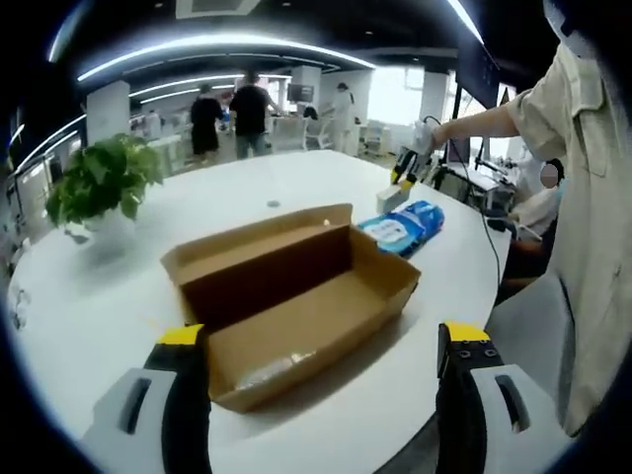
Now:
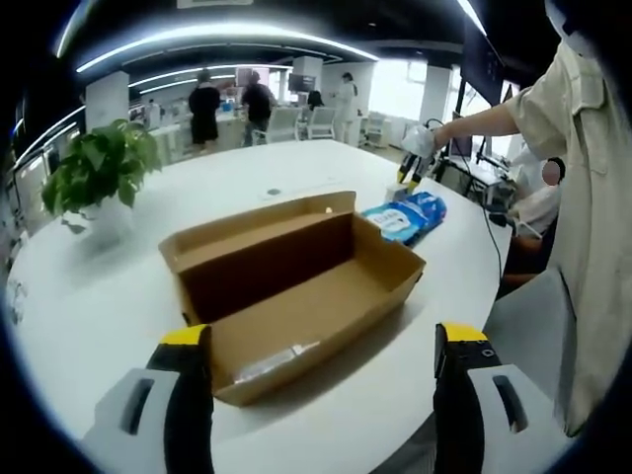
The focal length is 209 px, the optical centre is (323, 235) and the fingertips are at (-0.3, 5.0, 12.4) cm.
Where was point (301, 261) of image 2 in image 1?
[300, 273]
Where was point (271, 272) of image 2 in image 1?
[270, 284]
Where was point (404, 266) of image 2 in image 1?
[400, 276]
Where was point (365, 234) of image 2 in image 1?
[362, 246]
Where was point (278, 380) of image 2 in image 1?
[277, 388]
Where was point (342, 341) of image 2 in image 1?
[339, 349]
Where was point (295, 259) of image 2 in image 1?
[294, 271]
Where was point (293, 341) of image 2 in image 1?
[292, 350]
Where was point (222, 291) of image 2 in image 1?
[223, 303]
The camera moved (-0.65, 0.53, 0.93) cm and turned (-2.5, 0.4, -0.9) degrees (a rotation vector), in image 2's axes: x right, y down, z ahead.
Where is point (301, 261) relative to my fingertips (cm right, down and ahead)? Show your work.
Match in image 1: (300, 273)
Lens distortion: small
Without the rotation = (300, 273) rotated by (2.5, -0.4, 0.9) degrees = (298, 263)
Parallax in x = 298 - 301 = -3 px, too small to triangulate
Estimated depth ≈ 32.3 cm
Right of the camera = (x - centre x) · depth / focal length = (301 - 323) · 32.3 / 209 = -3.4 cm
Down from the camera = (y - centre y) · depth / focal length = (261 - 235) · 32.3 / 209 = 4.0 cm
From the fingertips = (right, down, depth) - fingertips = (-3.4, 4.0, 32.3) - (-0.3, 5.0, 12.4) = (-3.1, -1.0, 19.9) cm
Would the fingertips close on that exact spot? no
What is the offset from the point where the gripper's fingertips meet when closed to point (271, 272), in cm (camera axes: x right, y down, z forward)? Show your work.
Match in image 1: (270, 284)
Lens distortion: small
Without the rotation = (270, 284) rotated by (2.5, -0.4, 0.9) degrees = (268, 274)
Parallax in x = 268 - 271 = -3 px, too small to triangulate
Estimated depth ≈ 29.5 cm
Right of the camera ≈ -7.7 cm
Down from the camera ≈ 5.4 cm
From the fingertips = (right, down, depth) - fingertips = (-7.7, 5.4, 29.5) - (-0.3, 5.0, 12.4) = (-7.4, 0.4, 17.1) cm
Would the fingertips close on that exact spot? no
